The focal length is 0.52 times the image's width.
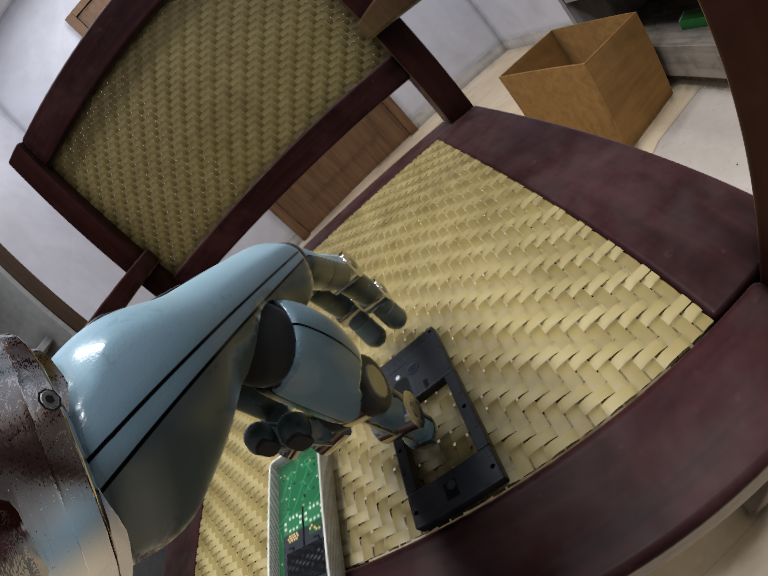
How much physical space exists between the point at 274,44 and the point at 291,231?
1944mm

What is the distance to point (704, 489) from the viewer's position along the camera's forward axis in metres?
0.090

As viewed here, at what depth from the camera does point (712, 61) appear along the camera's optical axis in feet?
2.152

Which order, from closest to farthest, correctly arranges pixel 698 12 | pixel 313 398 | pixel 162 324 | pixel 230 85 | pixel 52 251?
pixel 162 324, pixel 313 398, pixel 230 85, pixel 698 12, pixel 52 251

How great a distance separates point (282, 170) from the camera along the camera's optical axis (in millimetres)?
498

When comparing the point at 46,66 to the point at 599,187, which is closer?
the point at 599,187

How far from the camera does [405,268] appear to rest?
0.330 m

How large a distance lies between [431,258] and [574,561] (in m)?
0.241

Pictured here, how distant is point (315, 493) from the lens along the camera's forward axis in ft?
0.711

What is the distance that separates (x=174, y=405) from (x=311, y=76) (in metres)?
0.495

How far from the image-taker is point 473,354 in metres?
0.215

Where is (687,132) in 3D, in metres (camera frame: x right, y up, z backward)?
(0.749, 0.384, -0.730)

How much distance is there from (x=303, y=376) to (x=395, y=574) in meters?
0.118

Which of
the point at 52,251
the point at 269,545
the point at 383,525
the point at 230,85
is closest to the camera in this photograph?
the point at 383,525

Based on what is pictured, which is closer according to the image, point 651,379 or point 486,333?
point 651,379

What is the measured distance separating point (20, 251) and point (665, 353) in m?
1.869

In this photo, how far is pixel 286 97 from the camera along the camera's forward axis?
46.4 centimetres

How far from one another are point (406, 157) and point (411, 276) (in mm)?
265

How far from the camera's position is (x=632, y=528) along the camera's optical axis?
0.330 feet

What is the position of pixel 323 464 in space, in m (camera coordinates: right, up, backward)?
(-0.037, -0.107, -0.224)

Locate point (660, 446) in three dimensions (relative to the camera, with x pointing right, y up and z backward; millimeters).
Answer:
(100, -58, -112)

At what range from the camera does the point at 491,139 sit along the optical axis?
1.231ft
